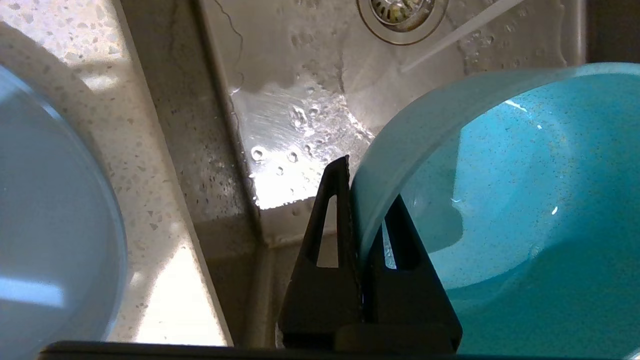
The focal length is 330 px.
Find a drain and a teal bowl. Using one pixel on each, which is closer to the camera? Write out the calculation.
Drain: pixel (401, 20), depth ≈ 39.3 cm
Teal bowl: pixel (507, 151), depth ≈ 13.3 cm
Compare the depths: 13.3 < 39.3
Closer: teal bowl
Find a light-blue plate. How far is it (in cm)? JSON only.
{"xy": [63, 244], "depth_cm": 16.2}
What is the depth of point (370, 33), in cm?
39.0
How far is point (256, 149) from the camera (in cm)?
39.4
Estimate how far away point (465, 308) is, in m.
0.14
